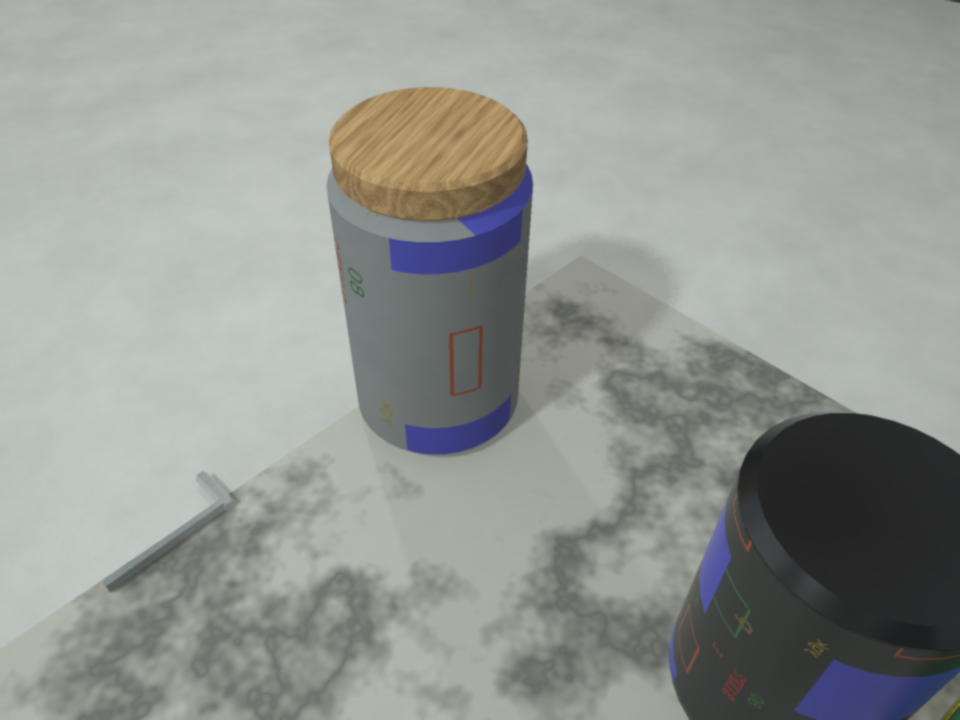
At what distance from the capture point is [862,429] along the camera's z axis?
0.225 metres

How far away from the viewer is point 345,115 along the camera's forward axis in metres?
0.282

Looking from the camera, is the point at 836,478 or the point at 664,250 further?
the point at 664,250

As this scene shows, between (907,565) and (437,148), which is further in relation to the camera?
(437,148)

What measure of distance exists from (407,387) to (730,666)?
0.156 m

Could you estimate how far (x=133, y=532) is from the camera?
0.324 m

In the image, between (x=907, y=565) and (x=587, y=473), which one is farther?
(x=587, y=473)

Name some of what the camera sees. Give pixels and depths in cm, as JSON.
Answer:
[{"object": "hex key", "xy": [176, 535], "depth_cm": 31.7}]

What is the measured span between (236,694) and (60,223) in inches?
12.97

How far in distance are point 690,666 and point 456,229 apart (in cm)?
16.6

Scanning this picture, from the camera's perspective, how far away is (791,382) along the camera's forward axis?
0.388 meters

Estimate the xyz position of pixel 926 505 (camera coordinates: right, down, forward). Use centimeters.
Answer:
(11.8, 3.9, 20.6)

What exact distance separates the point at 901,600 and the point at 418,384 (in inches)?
7.29

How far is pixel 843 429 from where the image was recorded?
224 mm

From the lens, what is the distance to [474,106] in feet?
0.946

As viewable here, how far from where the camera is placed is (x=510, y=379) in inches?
13.34

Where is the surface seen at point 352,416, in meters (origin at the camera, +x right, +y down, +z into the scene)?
(-0.060, 0.027, 0.369)

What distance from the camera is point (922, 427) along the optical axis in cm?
37.0
